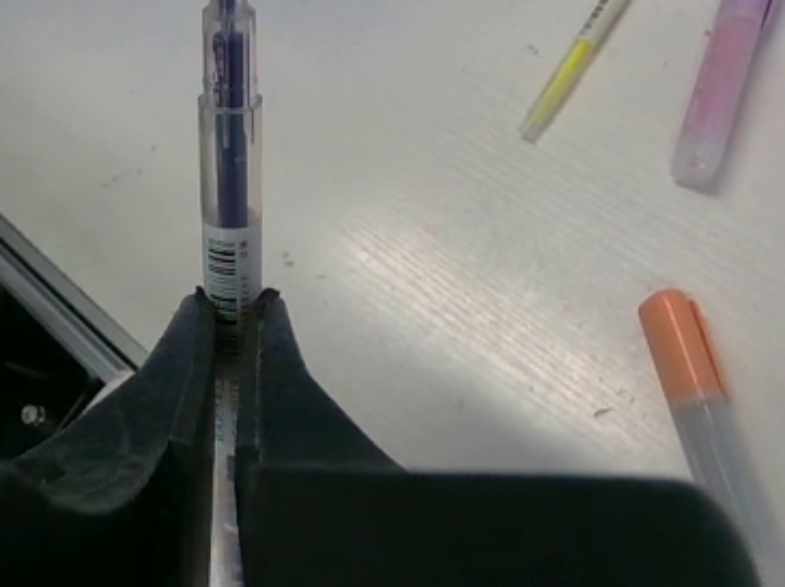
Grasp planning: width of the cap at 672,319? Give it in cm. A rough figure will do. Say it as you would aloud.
two centimetres
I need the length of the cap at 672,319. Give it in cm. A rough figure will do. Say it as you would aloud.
four centimetres
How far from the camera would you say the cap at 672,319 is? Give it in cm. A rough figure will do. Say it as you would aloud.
thirty-three centimetres
